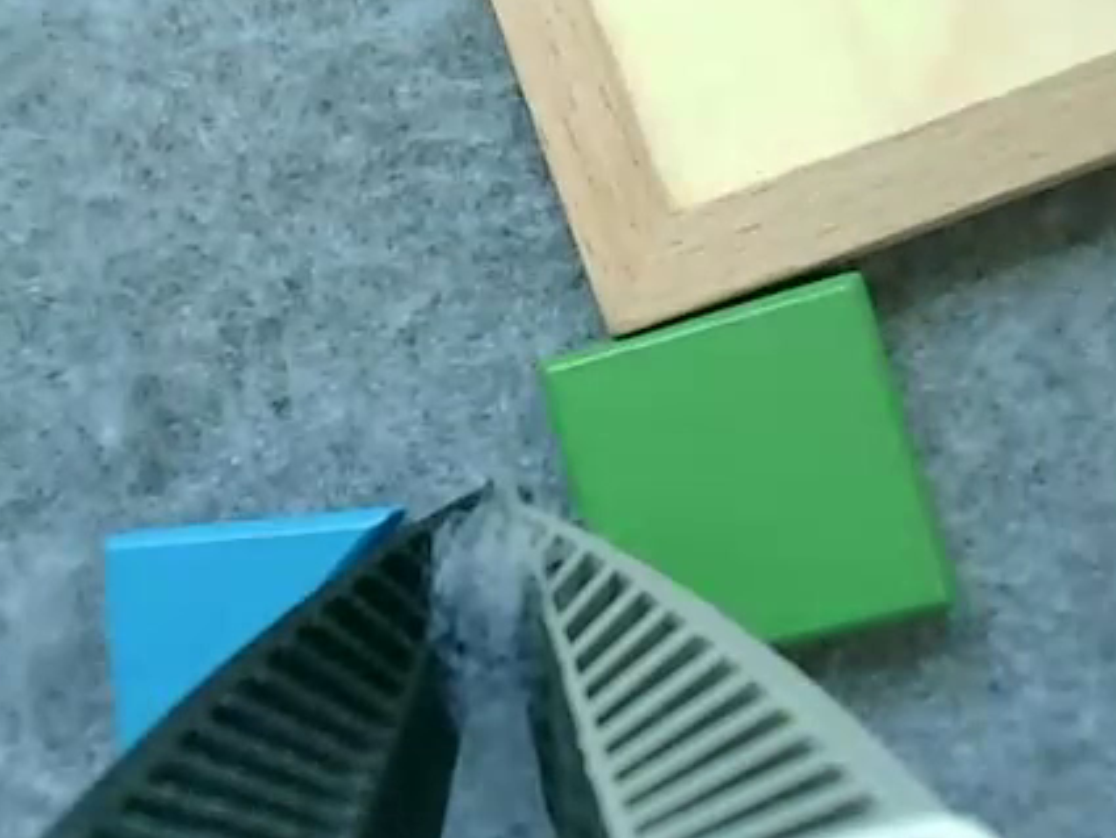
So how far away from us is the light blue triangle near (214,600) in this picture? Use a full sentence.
The estimated depth of the light blue triangle near (214,600) from the camera is 12.9 cm.
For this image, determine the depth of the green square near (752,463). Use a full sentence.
From the viewpoint of this photo, the green square near (752,463) is 12.0 cm away.
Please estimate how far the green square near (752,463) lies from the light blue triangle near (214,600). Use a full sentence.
In the real scene, the green square near (752,463) and the light blue triangle near (214,600) are separated by 6.0 cm, point to point.
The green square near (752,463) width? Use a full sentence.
In reality, the green square near (752,463) is 3.3 cm wide.
